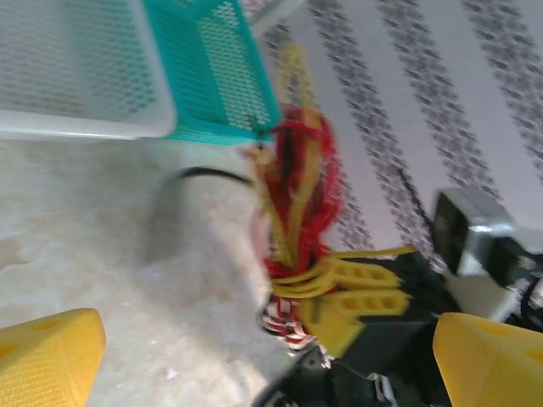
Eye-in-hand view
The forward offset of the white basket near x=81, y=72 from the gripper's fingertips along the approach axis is 366mm.
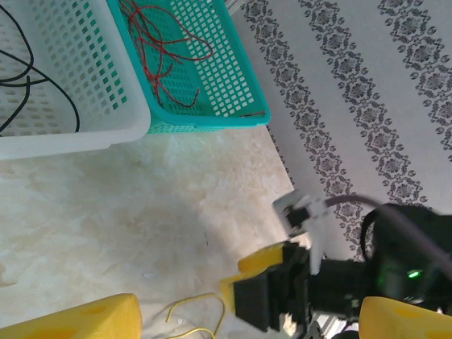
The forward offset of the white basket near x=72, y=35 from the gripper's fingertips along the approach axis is 329mm.
